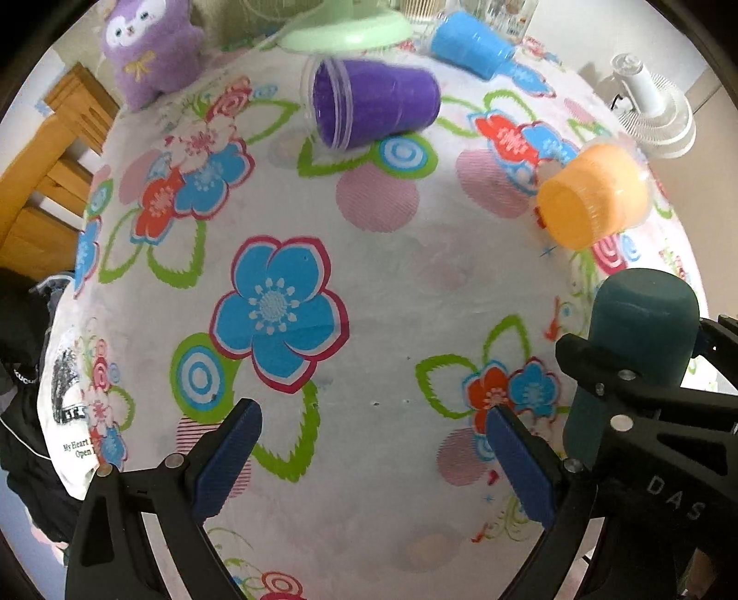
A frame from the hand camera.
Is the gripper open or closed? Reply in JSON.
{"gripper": "open"}

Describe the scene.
A black gripper with blue pads reaches over a table covered in a white cloth with colourful flowers. Purple, blue and orange cups lie on their sides towards the far and right edges, and a dark teal cup-like object is at the right, partly hidden by a black arm. A purple plush toy sits at the far left, with a wooden chair and some clothing beside the table and a small white fan on the right.

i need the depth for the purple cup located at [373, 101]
5.0 inches

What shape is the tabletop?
Rounded, with curved edges

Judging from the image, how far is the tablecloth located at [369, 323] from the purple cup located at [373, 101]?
5.1 inches

